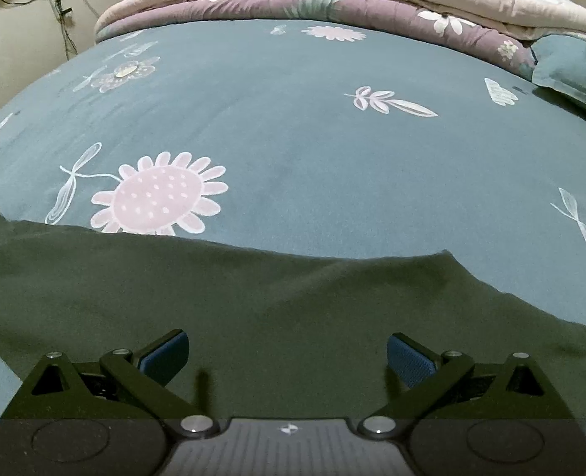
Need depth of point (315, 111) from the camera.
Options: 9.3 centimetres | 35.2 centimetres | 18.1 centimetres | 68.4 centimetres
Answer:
35.2 centimetres
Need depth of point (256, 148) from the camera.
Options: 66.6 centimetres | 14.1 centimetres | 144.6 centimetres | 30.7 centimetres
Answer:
30.7 centimetres
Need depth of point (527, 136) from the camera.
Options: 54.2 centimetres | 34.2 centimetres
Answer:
34.2 centimetres
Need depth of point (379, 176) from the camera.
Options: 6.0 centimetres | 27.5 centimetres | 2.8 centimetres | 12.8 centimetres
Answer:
27.5 centimetres
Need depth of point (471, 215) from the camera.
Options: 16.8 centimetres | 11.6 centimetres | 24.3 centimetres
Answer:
24.3 centimetres
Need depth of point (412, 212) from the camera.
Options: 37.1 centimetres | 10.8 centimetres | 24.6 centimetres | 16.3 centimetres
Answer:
24.6 centimetres
